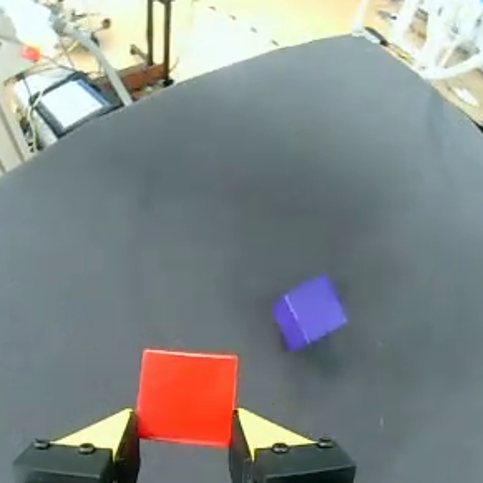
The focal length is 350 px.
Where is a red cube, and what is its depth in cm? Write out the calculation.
Position in the image: (186, 394)
Edge pixels: (138, 393), (235, 402)
Span in pixels = √((235 - 138)² + (402 - 393)²) = 97 px
Physical span ≈ 3.3 cm
Distance = focal length · physical span / span in pixels = 350 · 3.3 / 97 = 11.9 cm
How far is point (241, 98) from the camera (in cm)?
28.4
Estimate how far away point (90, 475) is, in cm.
6.7
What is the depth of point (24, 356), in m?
0.19
